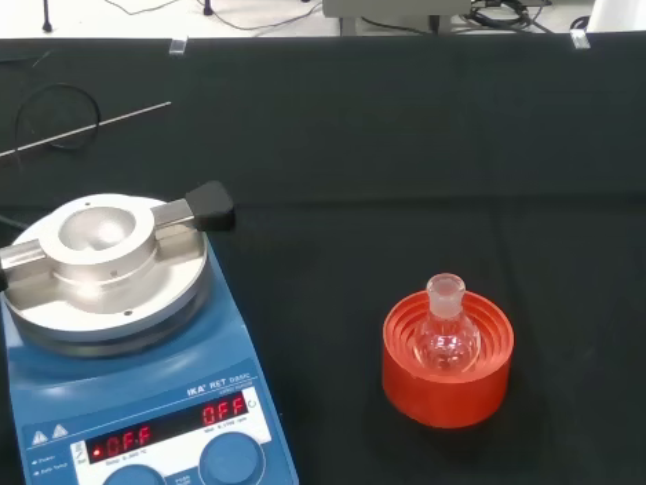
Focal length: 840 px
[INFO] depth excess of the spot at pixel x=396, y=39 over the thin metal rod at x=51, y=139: 6.3 inches
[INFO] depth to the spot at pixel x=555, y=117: 35.7 inches
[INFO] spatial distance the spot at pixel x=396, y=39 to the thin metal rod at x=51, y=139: 17.0 inches
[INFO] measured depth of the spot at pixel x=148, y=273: 23.4 inches
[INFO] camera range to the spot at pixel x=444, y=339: 23.4 inches
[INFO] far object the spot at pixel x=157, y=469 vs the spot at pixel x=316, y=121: the spot at pixel x=316, y=121
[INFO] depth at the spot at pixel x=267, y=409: 22.2 inches
